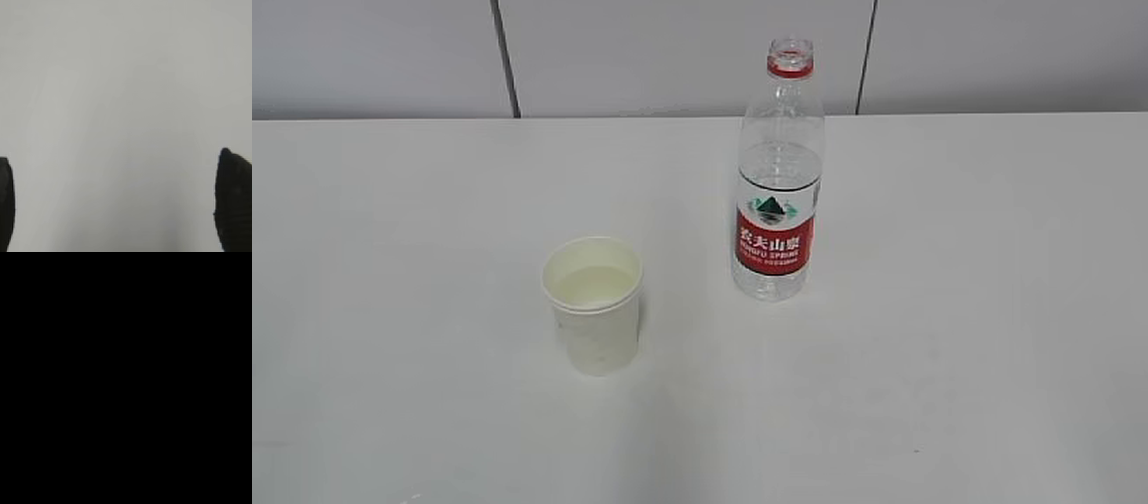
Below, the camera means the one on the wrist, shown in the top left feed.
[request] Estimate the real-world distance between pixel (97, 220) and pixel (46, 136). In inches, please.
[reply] about 3.7 inches
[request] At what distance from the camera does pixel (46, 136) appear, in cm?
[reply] about 37.3 centimetres
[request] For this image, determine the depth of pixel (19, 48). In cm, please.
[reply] about 42.6 centimetres
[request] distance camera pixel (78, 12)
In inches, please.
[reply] about 18.2 inches
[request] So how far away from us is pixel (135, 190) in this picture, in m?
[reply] about 0.354 metres
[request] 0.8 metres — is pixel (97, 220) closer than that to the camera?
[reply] yep
